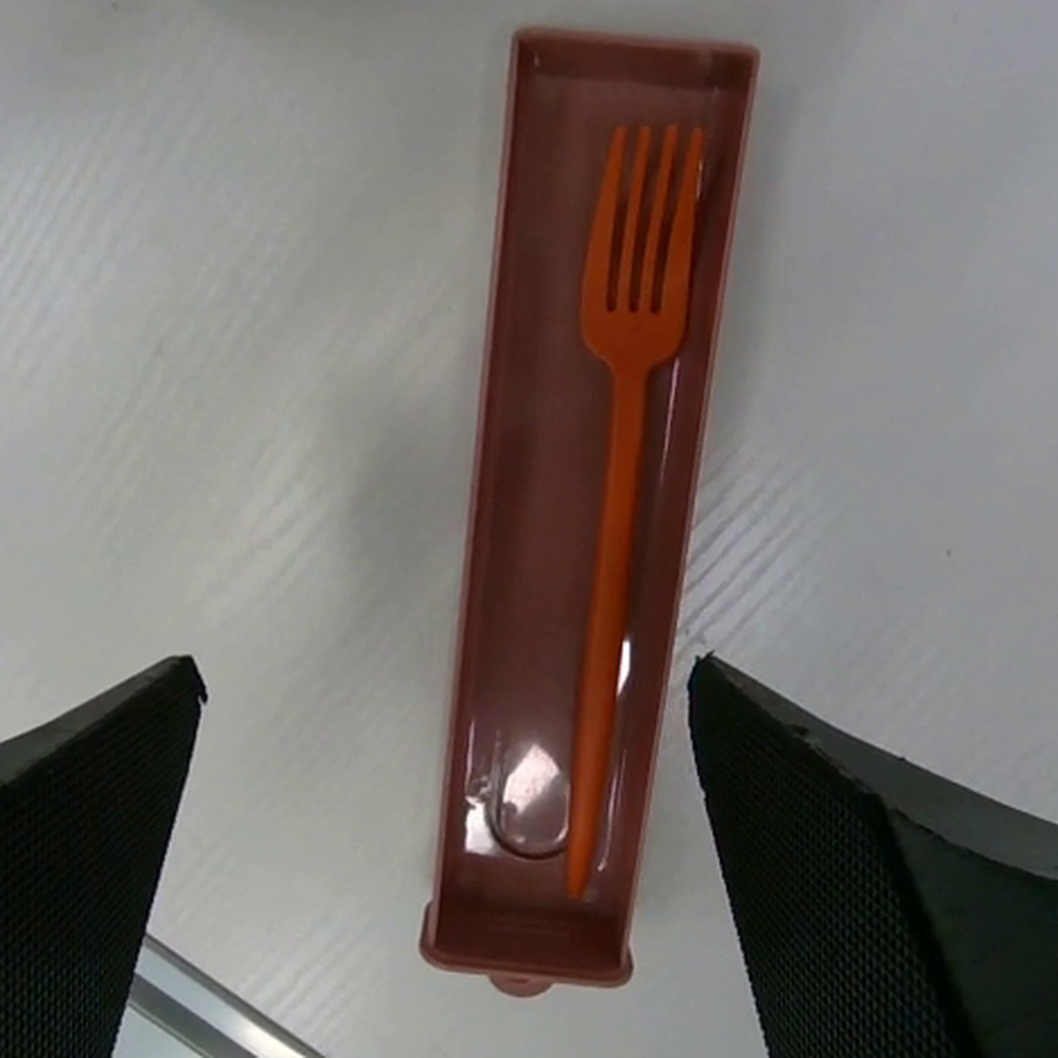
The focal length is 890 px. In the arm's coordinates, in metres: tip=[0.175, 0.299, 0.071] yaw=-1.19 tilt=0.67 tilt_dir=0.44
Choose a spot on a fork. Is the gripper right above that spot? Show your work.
Fork: at (637, 287)
Spot straight below the gripper: (452, 586)
Gap right in the picture ~ 0.040 m
Gap up in the picture ~ 0.067 m
Picture right, in the arm's axes = (cos(yaw), sin(yaw)) = (cos(-1.19), sin(-1.19)) = (0.372, -0.928)
Picture up, in the arm's axes = (-sin(yaw), cos(yaw)) = (0.928, 0.372)
Move = gap right * picture right + gap up * picture up = 0.040 * (0.372, -0.928) + 0.067 * (0.928, 0.372) = (0.077, -0.012) m
Target = tip + move = (0.175, 0.299) + (0.077, -0.012) = (0.252, 0.287) m
Distance to move = sqrt(0.077**2 + (-0.012)**2) = 0.078 m
Lined up (within 0.02 m)? 0.078 >= 0.02, so no
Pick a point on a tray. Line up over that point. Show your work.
Tray: at (501, 919)
Spot straight below the gripper: (452, 586)
Gap right in the picture ~ 0.014 m
Gap up in the picture ~ -0.084 m
Picture right, in the arm's axes = (cos(yaw), sin(yaw)) = (cos(-1.19), sin(-1.19)) = (0.372, -0.928)
Picture up, in the arm's axes = (-sin(yaw), cos(yaw)) = (0.928, 0.372)
Move = gap right * picture right + gap up * picture up = 0.014 * (0.372, -0.928) + (-0.084) * (0.928, 0.372) = (-0.073, -0.044) m
Target = tip + move = (0.175, 0.299) + (-0.073, -0.044) = (0.102, 0.255) m
Distance to move = sqrt((-0.073)**2 + (-0.044)**2) = 0.085 m
Already lined up (within 0.02 m)? 0.085 >= 0.02, so no
